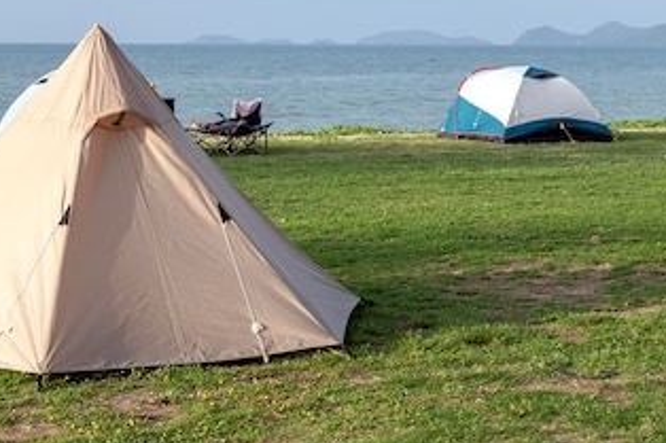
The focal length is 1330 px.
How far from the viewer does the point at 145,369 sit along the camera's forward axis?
7985 mm

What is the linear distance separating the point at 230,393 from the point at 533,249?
17.6 feet

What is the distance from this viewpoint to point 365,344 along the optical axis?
28.5 feet

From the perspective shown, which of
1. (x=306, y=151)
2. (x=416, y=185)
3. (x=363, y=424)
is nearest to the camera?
(x=363, y=424)

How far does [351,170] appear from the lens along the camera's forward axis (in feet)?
63.6

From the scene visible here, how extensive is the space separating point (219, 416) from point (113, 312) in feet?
4.34

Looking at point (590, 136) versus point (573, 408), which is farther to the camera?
point (590, 136)

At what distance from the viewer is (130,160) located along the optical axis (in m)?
8.56

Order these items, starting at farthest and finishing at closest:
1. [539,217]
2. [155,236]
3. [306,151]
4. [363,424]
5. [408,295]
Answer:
1. [306,151]
2. [539,217]
3. [408,295]
4. [155,236]
5. [363,424]

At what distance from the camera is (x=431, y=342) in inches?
344

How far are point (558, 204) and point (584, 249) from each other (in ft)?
10.2

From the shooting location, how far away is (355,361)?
825 cm

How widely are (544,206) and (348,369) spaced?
24.8 ft

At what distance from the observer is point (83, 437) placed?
6.82 meters

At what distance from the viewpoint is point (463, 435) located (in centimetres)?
676

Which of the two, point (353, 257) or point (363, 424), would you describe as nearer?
point (363, 424)

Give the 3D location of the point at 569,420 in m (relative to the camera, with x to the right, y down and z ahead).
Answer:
(1.23, 1.04, 6.99)

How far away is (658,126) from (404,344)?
74.9 ft

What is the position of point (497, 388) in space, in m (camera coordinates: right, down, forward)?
(0.94, 0.95, 7.65)

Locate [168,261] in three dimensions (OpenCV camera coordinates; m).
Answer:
(-1.02, 0.25, 8.31)

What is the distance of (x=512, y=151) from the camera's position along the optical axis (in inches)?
884

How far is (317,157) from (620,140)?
21.8 feet

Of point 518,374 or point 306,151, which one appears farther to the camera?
point 306,151
